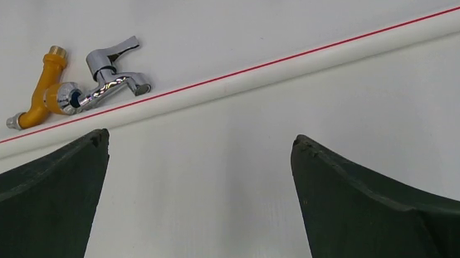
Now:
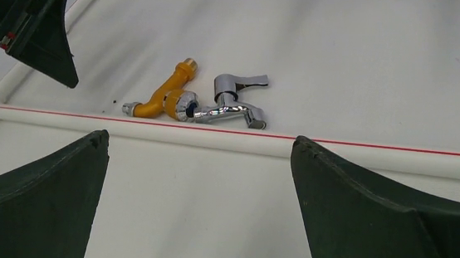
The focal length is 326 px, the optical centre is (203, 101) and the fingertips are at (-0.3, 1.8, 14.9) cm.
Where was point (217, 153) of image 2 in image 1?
[118, 131]
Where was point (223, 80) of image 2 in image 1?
[95, 58]
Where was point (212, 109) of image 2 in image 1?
[94, 92]
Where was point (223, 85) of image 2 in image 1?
[97, 62]
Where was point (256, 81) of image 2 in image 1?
[126, 46]
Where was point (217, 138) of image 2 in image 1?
[111, 118]
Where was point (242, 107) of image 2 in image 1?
[121, 78]
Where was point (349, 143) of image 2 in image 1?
[229, 74]
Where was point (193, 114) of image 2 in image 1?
[79, 104]
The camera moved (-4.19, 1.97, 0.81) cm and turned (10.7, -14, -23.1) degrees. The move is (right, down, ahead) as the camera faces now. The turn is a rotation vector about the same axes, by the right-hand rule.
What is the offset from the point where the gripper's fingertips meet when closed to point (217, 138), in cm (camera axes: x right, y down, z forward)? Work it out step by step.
Match in image 1: (111, 118)
Lens distortion: small
Without the rotation = (111, 118) rotated by (-10.7, 14, 23.1) degrees = (179, 156)
Parallax in x = 179 − 217 = -38 px
Pixels from centre = 179 − 203 = -24 px
Depth = (focal length × move right − pixels from centre × move ahead) ÷ parallax = (326 × (-4.19) − (-24) × 0.81) ÷ (-38) = (-1365.94 − (-19.44)) ÷ (-38) = -1346.5 ÷ (-38) = 35.4 cm
Right of the camera = (x − centre x) × depth ÷ focal length = (217 − 203) × 35.4 ÷ 326 = 1.5 cm
Down from the camera = (y − centre y) × depth ÷ focal length = (138 − 101) × 35.4 ÷ 326 = 4.0 cm
Offset = (right, down, depth) − fingertips = (1.5, 4.0, 35.4) − (-0.3, 1.8, 14.9) = (1.8, 2.2, 20.5) cm
Would closing now pinch that exact spot? no
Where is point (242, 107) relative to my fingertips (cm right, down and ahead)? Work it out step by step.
Match in image 1: (121, 78)
Lens distortion: small
Without the rotation = (121, 78) rotated by (-10.7, 14, 23.1) degrees = (204, 124)
Parallax in x = 204 − 242 = -38 px
Pixels from centre = 204 − 203 = 1 px
Depth = (focal length × move right − pixels from centre × move ahead) ÷ parallax = (326 × (-4.19) − 1 × 0.81) ÷ (-38) = (-1365.94 − 0.81) ÷ (-38) = -1366.75 ÷ (-38) = 36.0 cm
Right of the camera = (x − centre x) × depth ÷ focal length = (242 − 203) × 36.0 ÷ 326 = 4.3 cm
Down from the camera = (y − centre y) × depth ÷ focal length = (107 − 101) × 36.0 ÷ 326 = 0.7 cm
Offset = (right, down, depth) − fingertips = (4.3, 0.7, 36.0) − (-0.3, 1.8, 14.9) = (4.6, -1.1, 21.1) cm
Would closing now pinch that exact spot? no
